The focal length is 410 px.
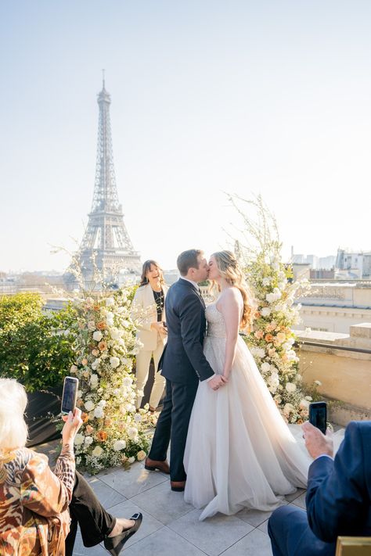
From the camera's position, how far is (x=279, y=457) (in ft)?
12.0

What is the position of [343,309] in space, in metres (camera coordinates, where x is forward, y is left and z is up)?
(21.55, -8.25, -1.63)

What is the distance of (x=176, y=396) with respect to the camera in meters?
3.80

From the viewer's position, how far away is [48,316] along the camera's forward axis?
18.3 feet

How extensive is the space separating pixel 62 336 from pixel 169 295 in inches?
71.9

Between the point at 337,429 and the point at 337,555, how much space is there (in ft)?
13.3

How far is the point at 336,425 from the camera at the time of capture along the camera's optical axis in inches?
204

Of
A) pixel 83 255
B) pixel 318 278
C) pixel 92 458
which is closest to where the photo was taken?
pixel 92 458

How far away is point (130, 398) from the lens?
4.55 metres

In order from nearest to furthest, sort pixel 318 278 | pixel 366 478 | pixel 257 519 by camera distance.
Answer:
pixel 366 478 → pixel 257 519 → pixel 318 278

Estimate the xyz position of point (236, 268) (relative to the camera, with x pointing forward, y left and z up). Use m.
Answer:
(3.77, -0.47, 0.09)

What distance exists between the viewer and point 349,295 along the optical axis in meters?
21.6

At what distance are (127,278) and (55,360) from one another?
126 centimetres

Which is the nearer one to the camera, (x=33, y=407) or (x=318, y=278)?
(x=33, y=407)

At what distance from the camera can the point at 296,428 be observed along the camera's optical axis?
16.3 ft

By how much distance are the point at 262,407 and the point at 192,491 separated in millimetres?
913

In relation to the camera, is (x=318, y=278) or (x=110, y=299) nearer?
(x=110, y=299)

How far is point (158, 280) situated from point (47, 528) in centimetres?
387

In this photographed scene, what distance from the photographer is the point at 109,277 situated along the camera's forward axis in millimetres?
5086

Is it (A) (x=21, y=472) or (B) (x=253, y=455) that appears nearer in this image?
(A) (x=21, y=472)

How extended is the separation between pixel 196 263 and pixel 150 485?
2.12 meters

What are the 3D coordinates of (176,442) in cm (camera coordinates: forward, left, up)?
(374, 8, -149)

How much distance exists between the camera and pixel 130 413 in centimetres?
476
